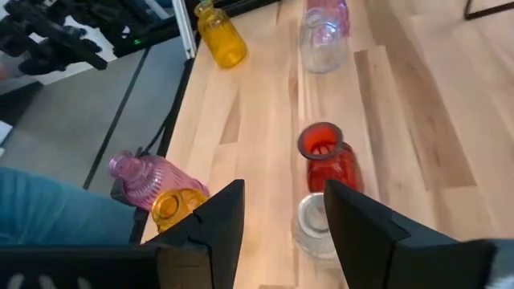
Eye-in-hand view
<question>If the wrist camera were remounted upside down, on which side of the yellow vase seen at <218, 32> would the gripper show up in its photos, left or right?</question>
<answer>left</answer>
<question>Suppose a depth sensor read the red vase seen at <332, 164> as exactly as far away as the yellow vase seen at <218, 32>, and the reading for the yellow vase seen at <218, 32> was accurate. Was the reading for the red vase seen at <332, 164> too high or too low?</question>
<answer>too high</answer>
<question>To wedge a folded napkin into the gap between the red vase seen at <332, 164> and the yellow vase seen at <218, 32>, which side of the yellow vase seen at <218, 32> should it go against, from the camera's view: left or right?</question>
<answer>right</answer>
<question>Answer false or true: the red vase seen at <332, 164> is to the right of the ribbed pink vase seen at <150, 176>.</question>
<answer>true</answer>
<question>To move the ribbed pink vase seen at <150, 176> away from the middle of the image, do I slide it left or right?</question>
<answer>left</answer>
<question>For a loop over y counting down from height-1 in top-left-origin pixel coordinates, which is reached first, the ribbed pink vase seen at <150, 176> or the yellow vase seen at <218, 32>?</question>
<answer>the ribbed pink vase</answer>
